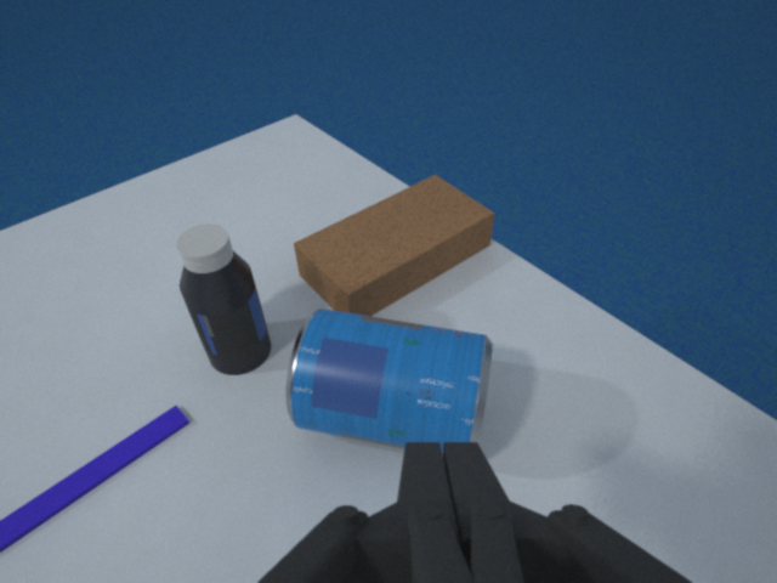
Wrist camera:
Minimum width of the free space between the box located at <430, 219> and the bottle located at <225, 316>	5 centimetres
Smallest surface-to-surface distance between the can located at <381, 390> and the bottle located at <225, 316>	4 centimetres
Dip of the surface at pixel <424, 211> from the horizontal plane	0°
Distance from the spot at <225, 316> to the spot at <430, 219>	18 centimetres
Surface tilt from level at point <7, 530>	0°
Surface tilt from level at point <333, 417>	76°
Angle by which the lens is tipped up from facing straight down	44°
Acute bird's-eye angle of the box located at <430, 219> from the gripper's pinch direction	39°
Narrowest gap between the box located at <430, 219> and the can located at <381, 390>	3 centimetres
